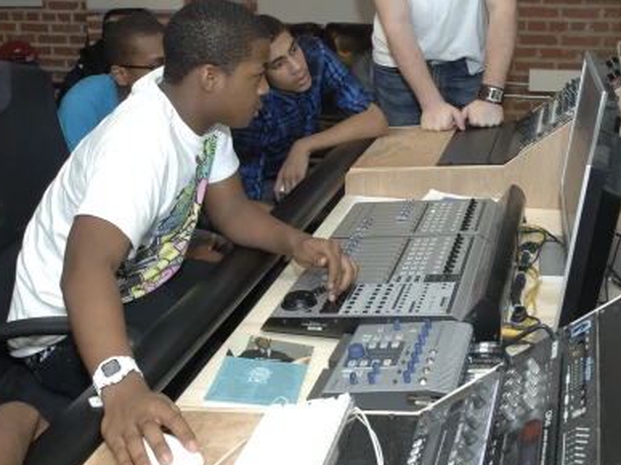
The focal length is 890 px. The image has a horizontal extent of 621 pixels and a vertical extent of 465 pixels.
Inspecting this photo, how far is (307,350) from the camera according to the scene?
4.58 feet

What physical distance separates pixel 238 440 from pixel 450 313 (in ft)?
1.25

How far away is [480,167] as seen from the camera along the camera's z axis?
208cm

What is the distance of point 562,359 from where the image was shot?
1.02 m

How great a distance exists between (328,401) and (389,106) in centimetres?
187

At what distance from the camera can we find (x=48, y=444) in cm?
117

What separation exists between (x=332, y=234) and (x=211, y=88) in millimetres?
404

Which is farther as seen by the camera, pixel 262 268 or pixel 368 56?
pixel 368 56

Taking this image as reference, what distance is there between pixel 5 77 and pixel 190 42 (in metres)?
0.55

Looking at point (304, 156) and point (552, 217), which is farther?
point (304, 156)

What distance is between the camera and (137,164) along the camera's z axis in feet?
4.88

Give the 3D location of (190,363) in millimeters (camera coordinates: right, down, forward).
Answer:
(-190, 206, 1440)

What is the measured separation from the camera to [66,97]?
2741mm

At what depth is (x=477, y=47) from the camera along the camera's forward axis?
284 centimetres

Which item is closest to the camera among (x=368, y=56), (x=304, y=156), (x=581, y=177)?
(x=581, y=177)

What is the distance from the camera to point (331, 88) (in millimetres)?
2689

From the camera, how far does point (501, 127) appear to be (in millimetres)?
2441

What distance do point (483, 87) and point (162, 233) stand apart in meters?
1.26

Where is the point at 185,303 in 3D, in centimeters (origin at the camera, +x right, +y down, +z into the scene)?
(-20, 11, 146)

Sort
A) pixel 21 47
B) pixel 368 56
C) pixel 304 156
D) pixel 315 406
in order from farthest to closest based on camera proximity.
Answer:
pixel 21 47
pixel 368 56
pixel 304 156
pixel 315 406

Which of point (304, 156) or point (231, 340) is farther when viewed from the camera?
point (304, 156)

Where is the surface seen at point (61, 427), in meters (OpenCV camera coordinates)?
(-0.33, 0.25, 1.20)

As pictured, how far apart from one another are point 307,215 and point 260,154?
2.68ft
